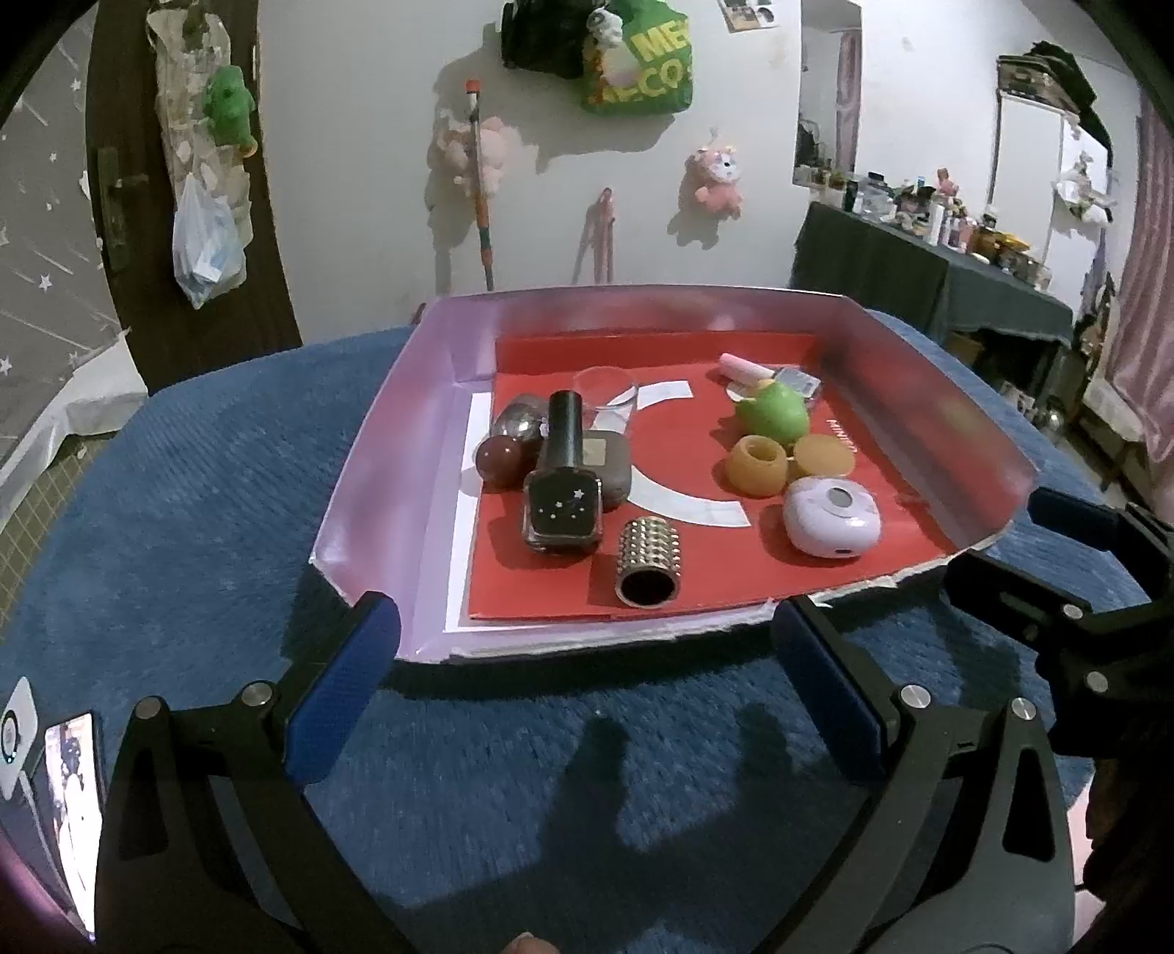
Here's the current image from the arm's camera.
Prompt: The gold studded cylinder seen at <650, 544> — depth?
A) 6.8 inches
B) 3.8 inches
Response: A

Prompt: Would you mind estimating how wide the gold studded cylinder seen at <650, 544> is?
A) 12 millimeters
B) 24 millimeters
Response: B

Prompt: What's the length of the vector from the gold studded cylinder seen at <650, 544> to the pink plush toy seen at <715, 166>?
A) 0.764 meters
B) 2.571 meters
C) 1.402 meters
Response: C

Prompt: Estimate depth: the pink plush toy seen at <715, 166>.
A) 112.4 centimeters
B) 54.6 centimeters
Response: A

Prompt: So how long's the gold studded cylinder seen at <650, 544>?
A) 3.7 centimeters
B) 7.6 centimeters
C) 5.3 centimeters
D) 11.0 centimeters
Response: A

